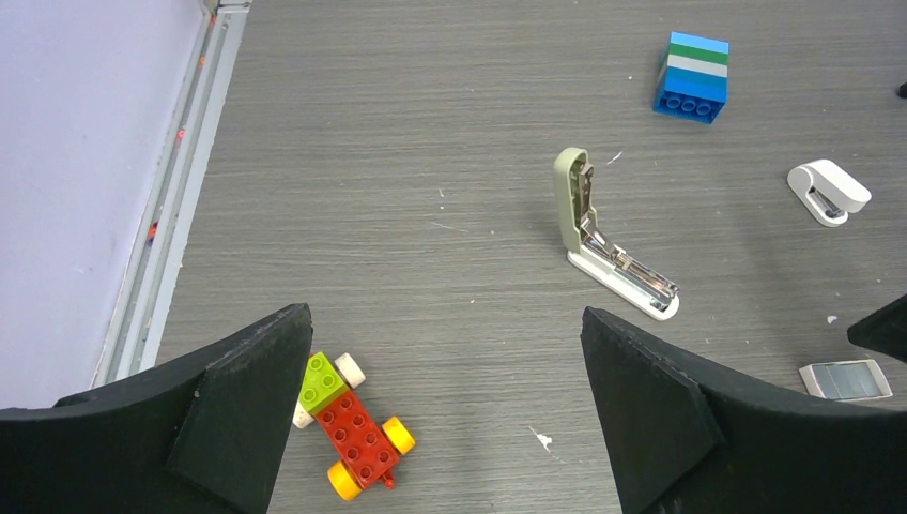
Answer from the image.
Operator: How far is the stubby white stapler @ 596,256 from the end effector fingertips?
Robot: Approximately 28.0 centimeters
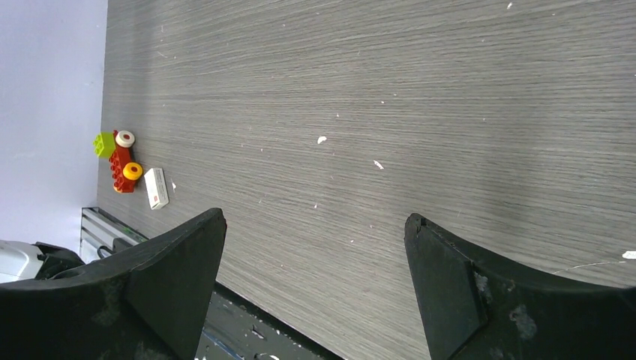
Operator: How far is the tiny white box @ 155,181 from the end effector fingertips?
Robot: Approximately 40.8 centimeters
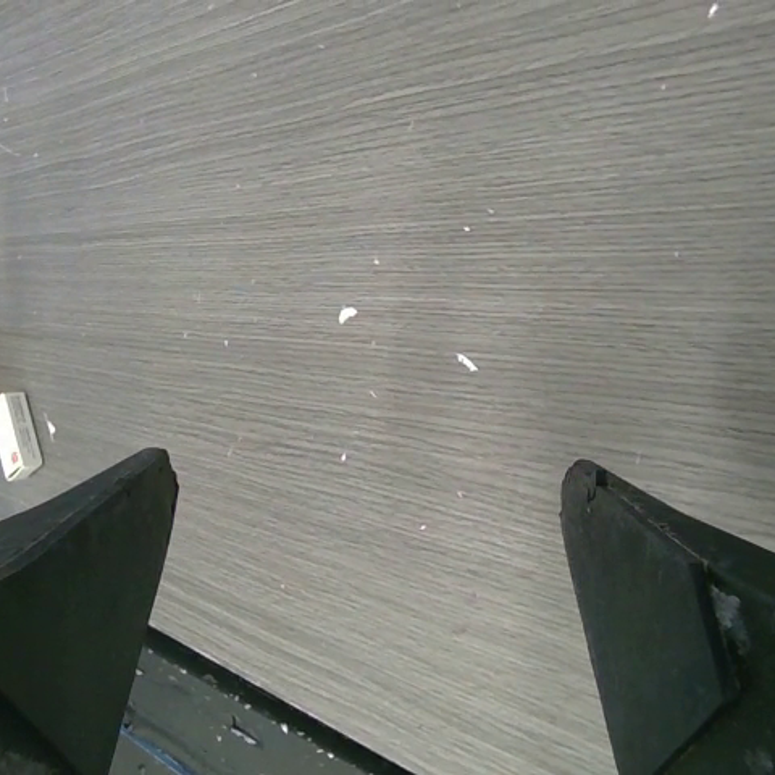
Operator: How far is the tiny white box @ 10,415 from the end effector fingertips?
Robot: Approximately 42.0 centimeters
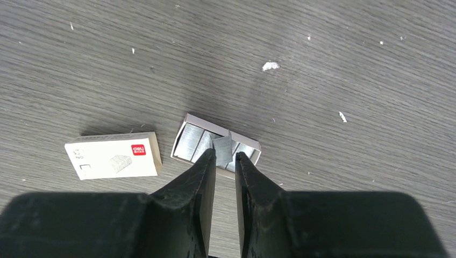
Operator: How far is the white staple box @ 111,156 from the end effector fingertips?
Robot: Approximately 7.5 centimeters
